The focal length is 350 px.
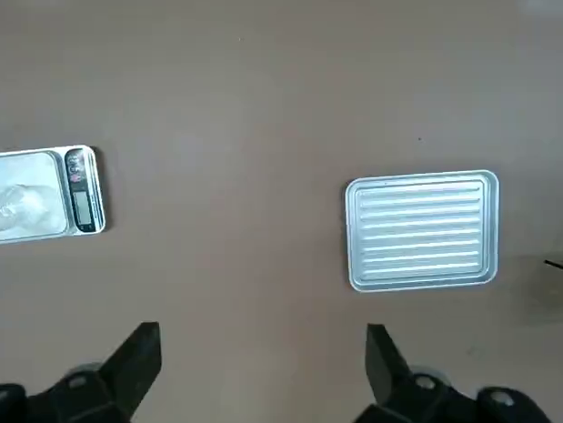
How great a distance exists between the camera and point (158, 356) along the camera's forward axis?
0.140 meters

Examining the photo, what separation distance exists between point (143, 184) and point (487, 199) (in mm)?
587

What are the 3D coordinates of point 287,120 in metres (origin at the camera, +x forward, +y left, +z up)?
(0.586, -0.011, 0.150)

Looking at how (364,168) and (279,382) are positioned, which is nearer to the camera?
(364,168)

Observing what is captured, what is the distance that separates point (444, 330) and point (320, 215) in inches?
12.22

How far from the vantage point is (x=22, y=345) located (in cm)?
64.6

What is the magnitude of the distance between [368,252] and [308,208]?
0.423ft

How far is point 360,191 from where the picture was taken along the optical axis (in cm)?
58.9

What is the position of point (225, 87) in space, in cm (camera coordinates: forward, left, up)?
(58.0, 9.2, 20.3)

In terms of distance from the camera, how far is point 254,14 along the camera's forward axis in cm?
56.4

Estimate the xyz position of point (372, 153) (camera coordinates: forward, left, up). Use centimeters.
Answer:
(59.1, -15.2, 9.7)

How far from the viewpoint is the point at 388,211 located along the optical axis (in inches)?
23.57

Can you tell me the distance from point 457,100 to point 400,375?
0.586 m

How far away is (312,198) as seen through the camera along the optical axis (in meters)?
0.602

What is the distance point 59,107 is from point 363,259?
1.882 feet

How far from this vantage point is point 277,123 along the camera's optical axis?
586 millimetres

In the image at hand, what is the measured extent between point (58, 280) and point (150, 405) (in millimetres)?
287

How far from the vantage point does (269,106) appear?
583 mm

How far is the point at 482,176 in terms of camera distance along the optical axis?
589 mm

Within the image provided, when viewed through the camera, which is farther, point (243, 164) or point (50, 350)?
point (50, 350)

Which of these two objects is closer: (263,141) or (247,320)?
(263,141)
